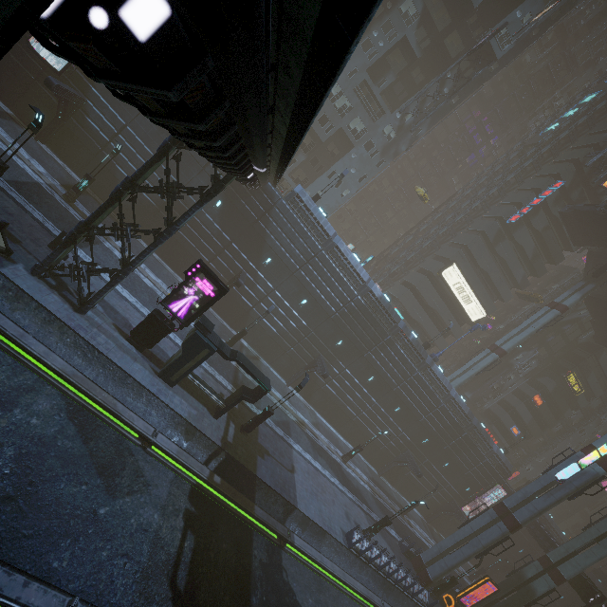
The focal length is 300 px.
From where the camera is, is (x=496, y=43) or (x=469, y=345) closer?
(x=496, y=43)

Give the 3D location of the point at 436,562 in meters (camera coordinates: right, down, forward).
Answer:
(11.81, 23.00, 26.91)

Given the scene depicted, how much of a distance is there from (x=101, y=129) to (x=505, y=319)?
6596cm

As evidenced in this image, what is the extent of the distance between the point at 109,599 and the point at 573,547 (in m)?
41.0

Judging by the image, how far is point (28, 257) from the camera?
1491 centimetres

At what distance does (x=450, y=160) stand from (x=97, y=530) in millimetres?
77707

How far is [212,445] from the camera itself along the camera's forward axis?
17078mm

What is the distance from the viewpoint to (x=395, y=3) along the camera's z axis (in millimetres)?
35312

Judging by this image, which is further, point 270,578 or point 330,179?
point 330,179

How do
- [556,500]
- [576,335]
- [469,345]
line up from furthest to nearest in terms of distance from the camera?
[469,345], [576,335], [556,500]

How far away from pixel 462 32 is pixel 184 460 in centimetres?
5271

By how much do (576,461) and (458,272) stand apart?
24833mm

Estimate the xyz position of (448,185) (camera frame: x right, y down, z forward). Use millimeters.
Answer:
(31334, -25581, 65750)

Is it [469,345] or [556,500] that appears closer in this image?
[556,500]

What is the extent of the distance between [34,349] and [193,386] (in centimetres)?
834

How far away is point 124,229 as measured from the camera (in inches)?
559

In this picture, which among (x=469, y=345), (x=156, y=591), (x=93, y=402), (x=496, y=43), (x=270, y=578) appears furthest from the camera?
(x=469, y=345)

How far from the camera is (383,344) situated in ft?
108

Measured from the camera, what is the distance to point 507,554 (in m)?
47.2

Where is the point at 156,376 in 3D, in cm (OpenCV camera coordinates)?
(-813, 400, 1673)

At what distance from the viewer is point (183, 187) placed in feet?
45.8

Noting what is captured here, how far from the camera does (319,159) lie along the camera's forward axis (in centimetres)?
4388

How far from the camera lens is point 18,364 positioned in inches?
481
